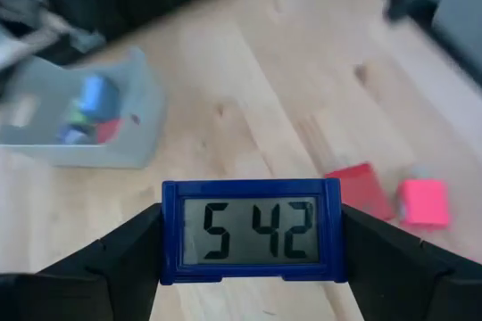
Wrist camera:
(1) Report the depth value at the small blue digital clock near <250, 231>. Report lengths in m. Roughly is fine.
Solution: 0.09
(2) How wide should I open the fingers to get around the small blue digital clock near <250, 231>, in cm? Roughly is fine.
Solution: 3
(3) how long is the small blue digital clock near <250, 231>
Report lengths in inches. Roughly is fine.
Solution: 2
